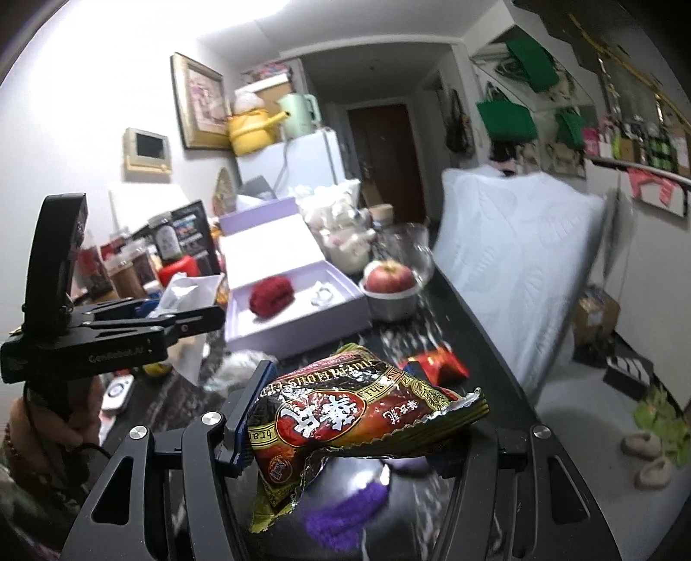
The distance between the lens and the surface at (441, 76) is 1782 mm.
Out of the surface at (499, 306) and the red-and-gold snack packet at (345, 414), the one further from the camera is the surface at (499, 306).
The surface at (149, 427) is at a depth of 281 mm.
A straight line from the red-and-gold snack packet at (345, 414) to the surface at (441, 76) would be 2909 mm long.
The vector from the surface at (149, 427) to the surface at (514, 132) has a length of 2269 mm.
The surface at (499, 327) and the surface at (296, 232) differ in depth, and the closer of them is the surface at (499, 327).
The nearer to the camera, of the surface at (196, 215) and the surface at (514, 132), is the surface at (196, 215).
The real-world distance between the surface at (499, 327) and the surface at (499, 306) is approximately 42 mm.
